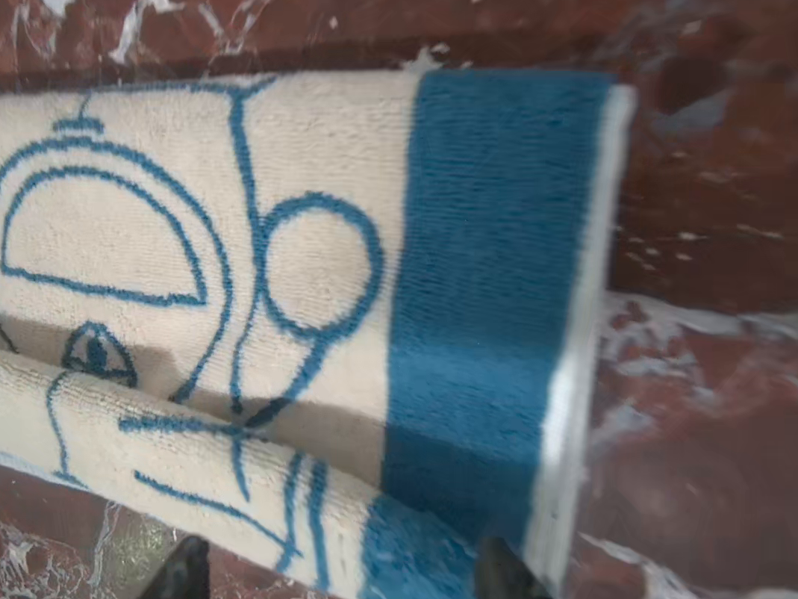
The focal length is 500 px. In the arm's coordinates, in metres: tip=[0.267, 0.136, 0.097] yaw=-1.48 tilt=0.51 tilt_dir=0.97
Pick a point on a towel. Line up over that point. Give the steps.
Towel: pixel (237, 303)
Spot straight below the gripper: (420, 410)
Gap right in the picture ≈ -0.065 m
Gap up in the picture ≈ 0.027 m
Picture right, in the arm's axes = (cos(yaw), sin(yaw)) = (cos(-1.48), sin(-1.48)) = (0.091, -0.996)
Picture up, in the arm's axes = (-sin(yaw), cos(yaw)) = (0.996, 0.091)
Move = gap right · picture right + gap up · picture up = -0.065 · (0.091, -0.996) + 0.027 · (0.996, 0.091) = (0.021, 0.067) m
Target = tip + move = (0.267, 0.136) + (0.021, 0.067) = (0.288, 0.203) m
Distance to move = √(0.021² + 0.067²) = 0.070 m
Lined up before moving (within 0.02 m)? 0.070 ≥ 0.02, so no
